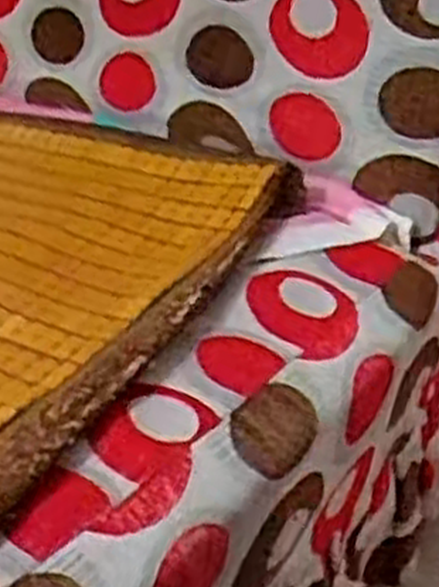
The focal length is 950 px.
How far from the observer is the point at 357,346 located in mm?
730

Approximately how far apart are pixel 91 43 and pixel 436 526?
64.2 centimetres

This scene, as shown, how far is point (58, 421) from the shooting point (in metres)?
0.566

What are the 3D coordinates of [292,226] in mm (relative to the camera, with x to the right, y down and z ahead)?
(63, -58, 827)

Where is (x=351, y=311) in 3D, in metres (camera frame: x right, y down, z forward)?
(0.104, 0.014, 0.754)

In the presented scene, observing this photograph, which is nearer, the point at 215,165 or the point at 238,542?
the point at 238,542

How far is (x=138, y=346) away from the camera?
633mm

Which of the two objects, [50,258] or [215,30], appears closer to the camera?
[50,258]

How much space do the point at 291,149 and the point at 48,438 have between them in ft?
1.475

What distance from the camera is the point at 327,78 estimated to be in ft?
2.933

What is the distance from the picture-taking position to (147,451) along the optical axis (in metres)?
0.577

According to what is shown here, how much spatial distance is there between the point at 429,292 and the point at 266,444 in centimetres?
27.9

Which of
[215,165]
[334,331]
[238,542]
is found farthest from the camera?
[215,165]

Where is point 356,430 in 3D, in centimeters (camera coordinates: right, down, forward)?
(9.9, 9.9, 69.5)

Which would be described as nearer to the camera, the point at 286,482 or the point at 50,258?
the point at 286,482

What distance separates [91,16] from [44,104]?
0.125 m

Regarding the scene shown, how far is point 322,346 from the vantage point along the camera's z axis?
71.8 cm

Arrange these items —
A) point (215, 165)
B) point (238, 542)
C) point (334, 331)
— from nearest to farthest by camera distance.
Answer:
point (238, 542) < point (334, 331) < point (215, 165)

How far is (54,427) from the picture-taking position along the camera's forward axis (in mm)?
564

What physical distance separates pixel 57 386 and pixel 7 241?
214mm

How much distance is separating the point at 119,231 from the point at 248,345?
0.176 metres

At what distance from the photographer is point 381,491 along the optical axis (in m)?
0.876

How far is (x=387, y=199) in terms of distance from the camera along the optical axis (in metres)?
0.879
